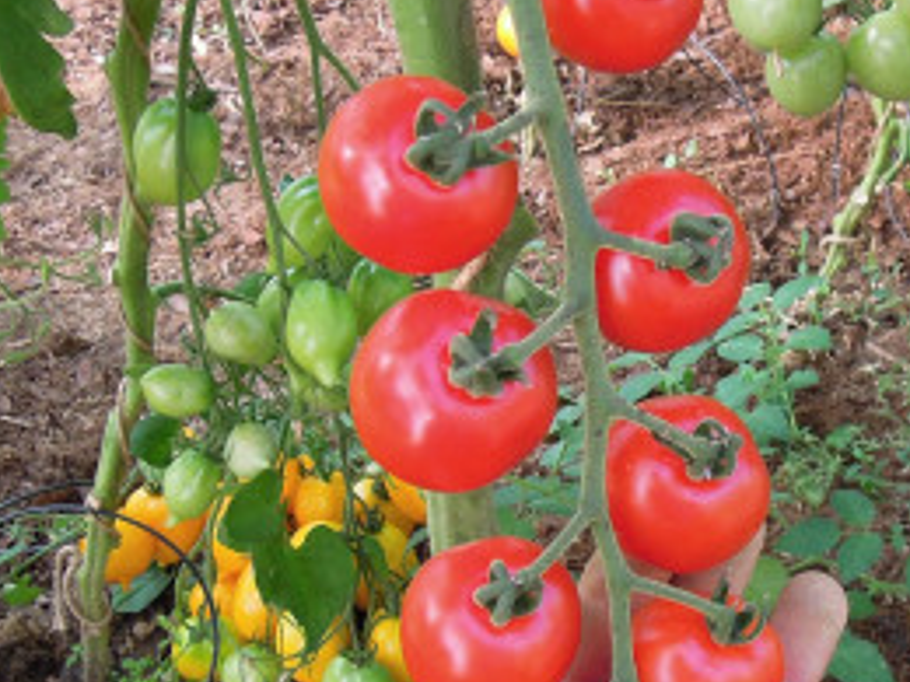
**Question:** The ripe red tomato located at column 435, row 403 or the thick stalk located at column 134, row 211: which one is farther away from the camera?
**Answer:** the thick stalk

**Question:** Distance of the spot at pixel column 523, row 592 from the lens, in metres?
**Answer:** approximately 0.511 m

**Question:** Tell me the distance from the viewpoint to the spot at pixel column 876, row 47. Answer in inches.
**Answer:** approximately 23.3 in

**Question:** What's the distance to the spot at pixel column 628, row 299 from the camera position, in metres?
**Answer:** approximately 0.497 m

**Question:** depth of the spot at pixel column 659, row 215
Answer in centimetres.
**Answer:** approximately 50.3 cm

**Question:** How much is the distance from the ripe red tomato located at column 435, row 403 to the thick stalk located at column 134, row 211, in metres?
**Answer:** approximately 0.324 m

